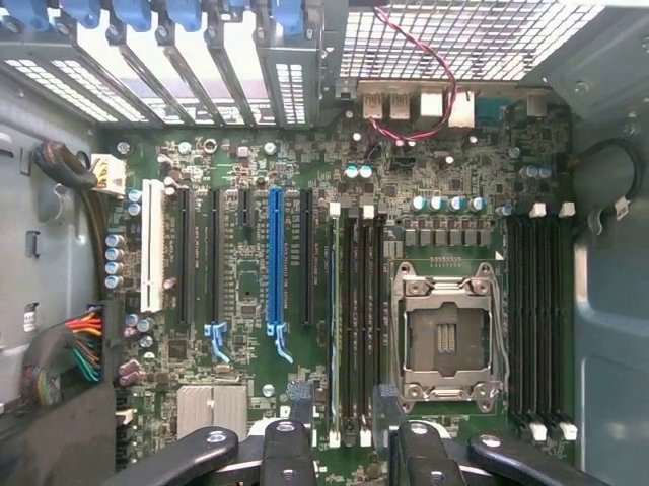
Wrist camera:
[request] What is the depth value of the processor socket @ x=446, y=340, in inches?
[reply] approx. 10.9 in
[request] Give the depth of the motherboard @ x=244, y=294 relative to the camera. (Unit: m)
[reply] approx. 0.276 m
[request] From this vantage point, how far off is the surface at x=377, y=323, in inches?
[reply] approx. 10.8 in
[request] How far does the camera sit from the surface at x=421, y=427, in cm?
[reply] approx. 10.7 cm
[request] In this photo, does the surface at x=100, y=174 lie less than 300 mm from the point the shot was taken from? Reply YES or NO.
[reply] YES
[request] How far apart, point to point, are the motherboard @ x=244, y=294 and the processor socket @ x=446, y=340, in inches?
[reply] approx. 5.6 in
